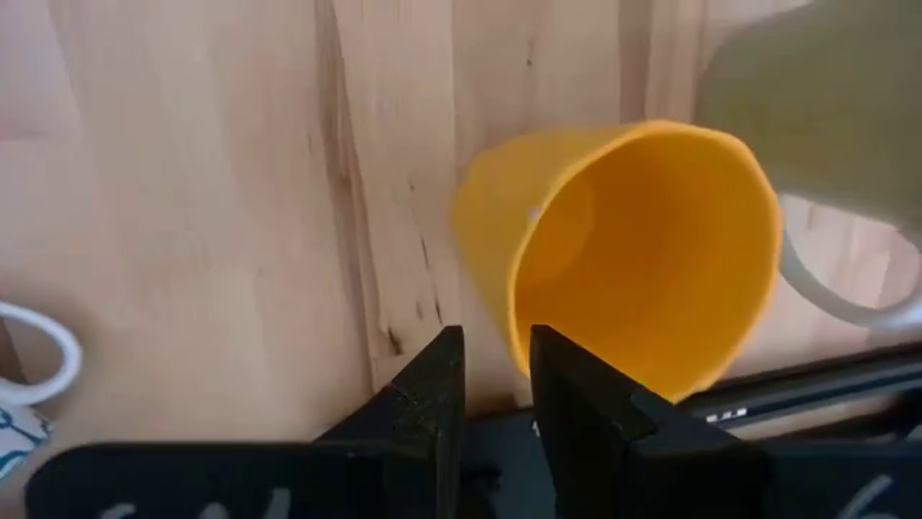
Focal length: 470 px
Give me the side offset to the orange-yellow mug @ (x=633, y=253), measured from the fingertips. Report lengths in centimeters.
That's 6.3 cm to the right.
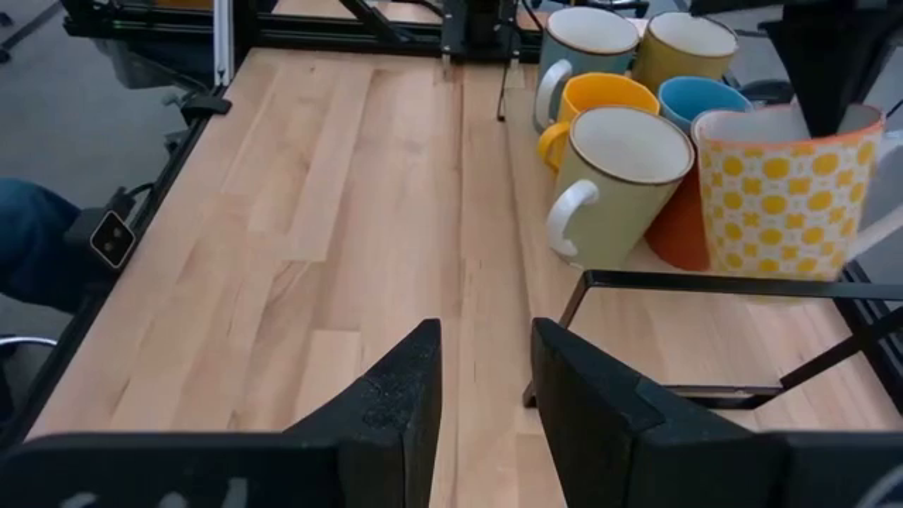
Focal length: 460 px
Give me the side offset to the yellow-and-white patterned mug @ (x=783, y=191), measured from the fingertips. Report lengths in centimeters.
That's 18.5 cm to the right.
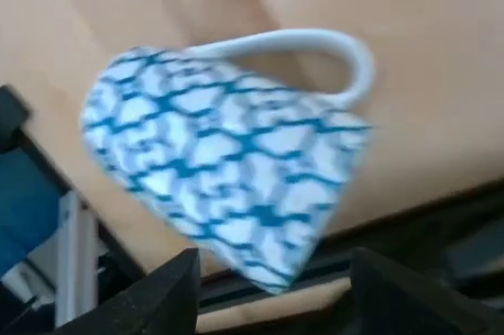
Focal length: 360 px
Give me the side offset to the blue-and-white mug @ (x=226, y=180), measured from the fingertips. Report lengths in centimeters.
That's 1.8 cm to the left.
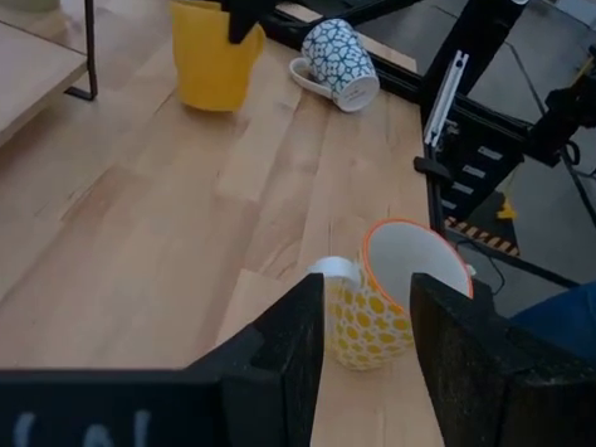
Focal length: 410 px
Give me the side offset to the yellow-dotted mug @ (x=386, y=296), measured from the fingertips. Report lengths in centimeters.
That's 2.1 cm to the right.
